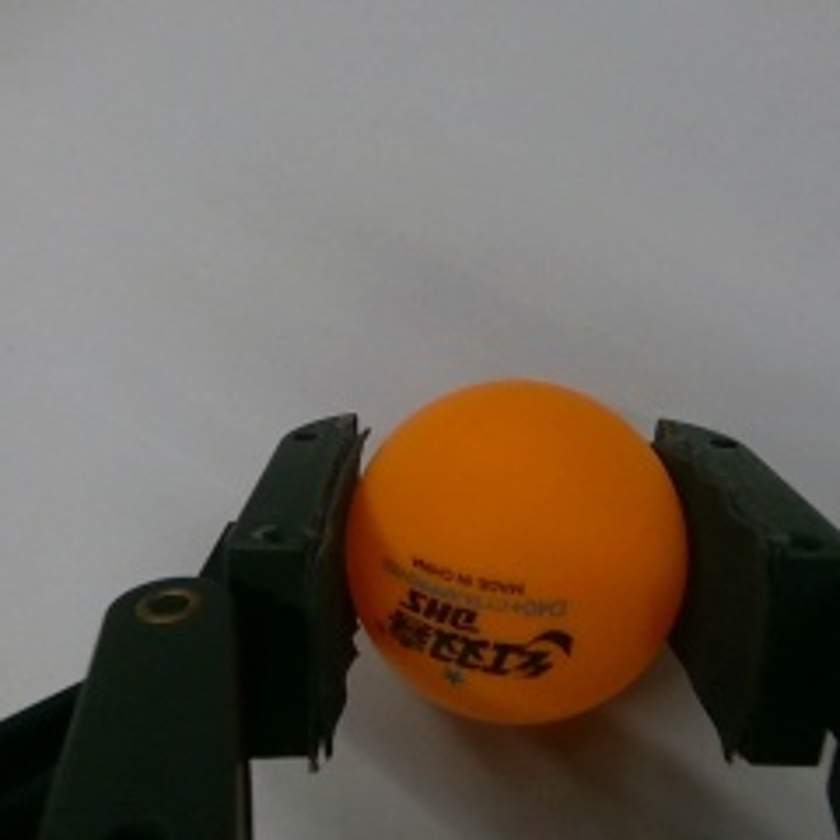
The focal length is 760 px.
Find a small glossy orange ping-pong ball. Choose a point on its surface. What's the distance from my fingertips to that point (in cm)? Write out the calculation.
Where the fingertips would meet: at (489, 463), depth ≈ 11.2 cm
Small glossy orange ping-pong ball: at (516, 544), depth ≈ 6.5 cm
Forward = object depth - fingertip depth = 6.5 - 11.2 = -4.7 cm
Right of the fingertips ≈ -0.1 cm
Down from the fingertips ≈ 0.4 cm
Straight-line distance = √(forward² + right² + down²) = √((-4.7)² + (-0.1)² + 0.4²) = 4.7 cm
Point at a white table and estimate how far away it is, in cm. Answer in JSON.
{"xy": [36, 264], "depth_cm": 15.0}
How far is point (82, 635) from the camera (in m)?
0.114
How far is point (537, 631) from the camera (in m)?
0.065
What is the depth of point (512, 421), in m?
0.071
